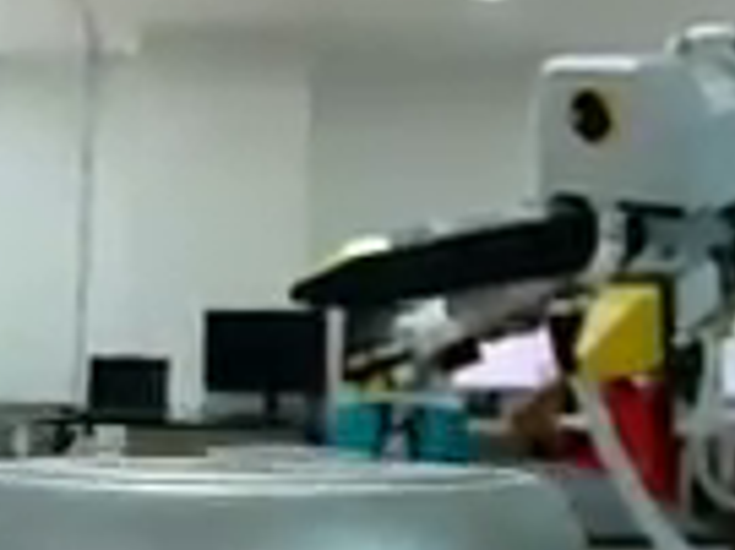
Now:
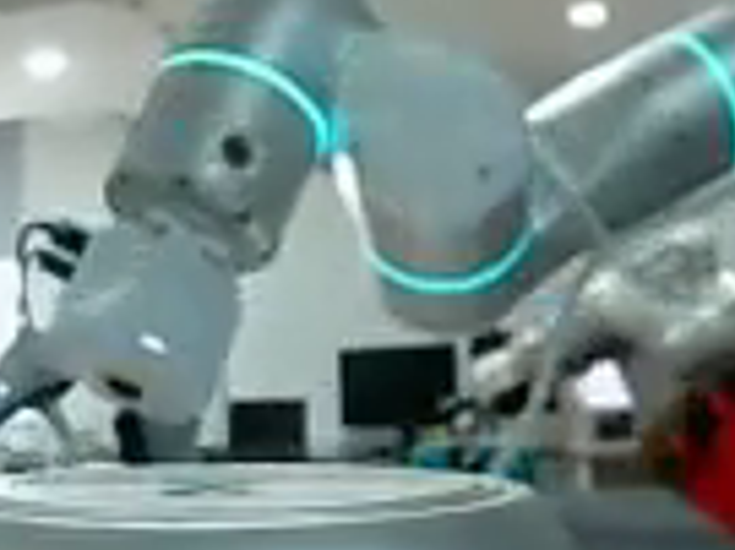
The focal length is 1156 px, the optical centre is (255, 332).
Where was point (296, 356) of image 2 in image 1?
[160, 313]
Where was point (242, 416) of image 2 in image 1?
[102, 373]
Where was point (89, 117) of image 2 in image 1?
out of view
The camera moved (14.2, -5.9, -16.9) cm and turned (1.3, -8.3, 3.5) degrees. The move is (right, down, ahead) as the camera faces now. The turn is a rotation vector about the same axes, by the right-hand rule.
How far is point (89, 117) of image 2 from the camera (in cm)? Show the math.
Match in image 1: out of view, so can't triangulate
Depth by eye ≈ 544.3 cm
